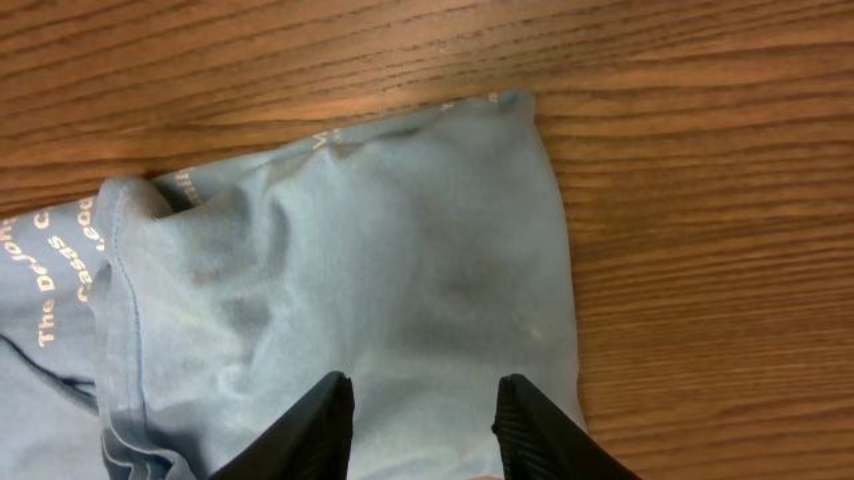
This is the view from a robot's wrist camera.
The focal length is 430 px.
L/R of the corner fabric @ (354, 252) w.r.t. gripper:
Left.
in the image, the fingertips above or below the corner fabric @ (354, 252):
Below.
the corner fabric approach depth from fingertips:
0.09 meters.
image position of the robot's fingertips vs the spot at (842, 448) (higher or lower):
Higher.
